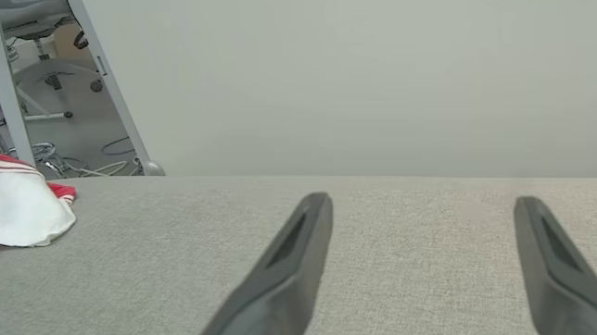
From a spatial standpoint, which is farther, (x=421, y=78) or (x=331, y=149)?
(x=331, y=149)

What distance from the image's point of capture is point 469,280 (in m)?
0.295

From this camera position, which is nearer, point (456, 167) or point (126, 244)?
point (126, 244)

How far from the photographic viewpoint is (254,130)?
2.675ft

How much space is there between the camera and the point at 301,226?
3.93 inches

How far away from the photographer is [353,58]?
2.145ft

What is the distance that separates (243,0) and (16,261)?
17.12 inches

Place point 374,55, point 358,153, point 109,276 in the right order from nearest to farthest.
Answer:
point 109,276 → point 374,55 → point 358,153

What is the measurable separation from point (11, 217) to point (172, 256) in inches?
7.86

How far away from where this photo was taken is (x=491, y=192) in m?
0.403

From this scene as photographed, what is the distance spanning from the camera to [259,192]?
499mm

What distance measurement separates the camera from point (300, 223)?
10.0 cm

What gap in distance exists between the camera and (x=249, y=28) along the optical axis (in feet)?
2.352

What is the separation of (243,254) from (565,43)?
1.448 ft

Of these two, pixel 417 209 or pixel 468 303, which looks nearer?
pixel 468 303

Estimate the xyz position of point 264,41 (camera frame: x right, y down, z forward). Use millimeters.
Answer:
(-48, -191, 715)

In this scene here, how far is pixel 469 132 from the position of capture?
61.8 cm

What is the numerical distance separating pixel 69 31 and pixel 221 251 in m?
2.538

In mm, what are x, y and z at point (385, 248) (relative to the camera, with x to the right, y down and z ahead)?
(67, 64, 349)

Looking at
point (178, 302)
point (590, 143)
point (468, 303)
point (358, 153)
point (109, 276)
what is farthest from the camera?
point (358, 153)

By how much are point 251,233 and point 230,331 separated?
34.3 centimetres

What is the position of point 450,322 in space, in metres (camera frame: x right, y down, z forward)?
(0.093, 0.097, 0.267)

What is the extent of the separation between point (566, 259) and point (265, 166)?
30.22 inches
